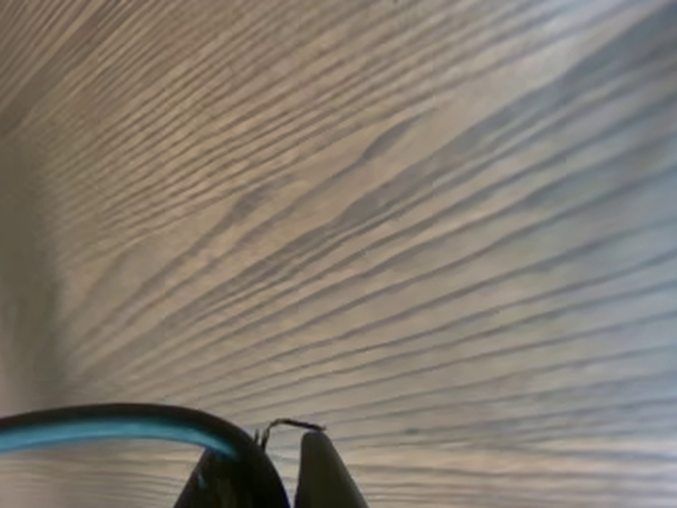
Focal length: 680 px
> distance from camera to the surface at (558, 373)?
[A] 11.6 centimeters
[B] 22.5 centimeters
B
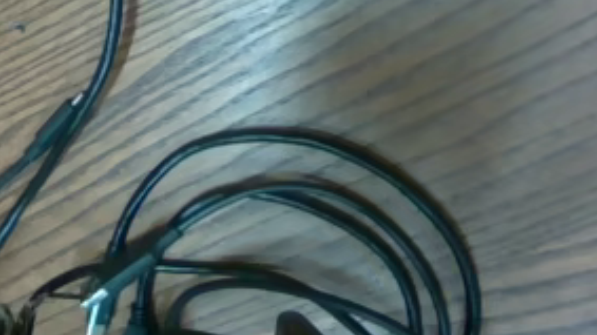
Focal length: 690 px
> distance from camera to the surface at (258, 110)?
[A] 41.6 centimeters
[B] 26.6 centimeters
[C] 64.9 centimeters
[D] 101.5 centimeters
B
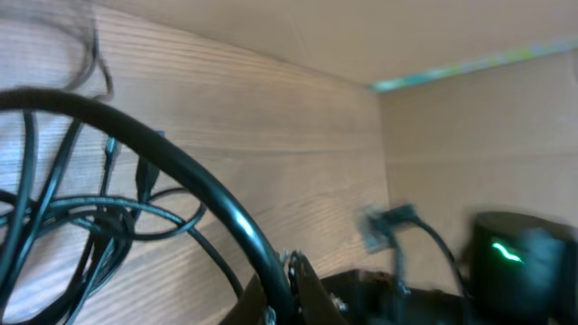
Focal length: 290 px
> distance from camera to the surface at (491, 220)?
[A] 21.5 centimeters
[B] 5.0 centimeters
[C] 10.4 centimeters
A
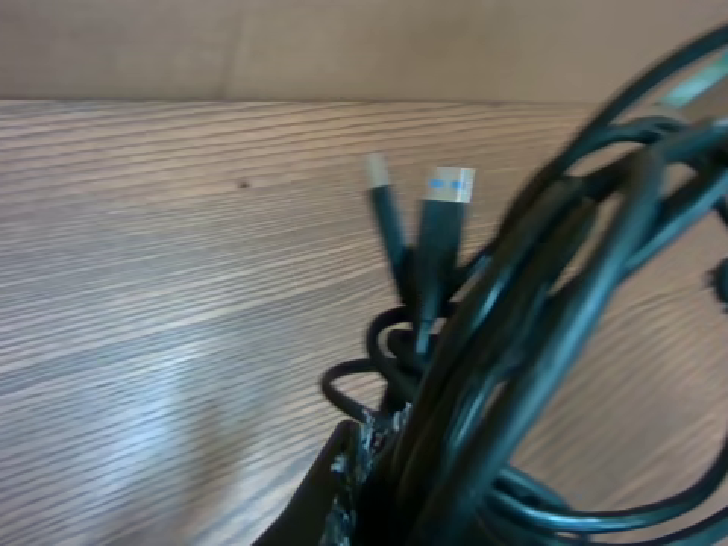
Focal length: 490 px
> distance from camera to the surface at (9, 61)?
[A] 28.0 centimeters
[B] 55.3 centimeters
A
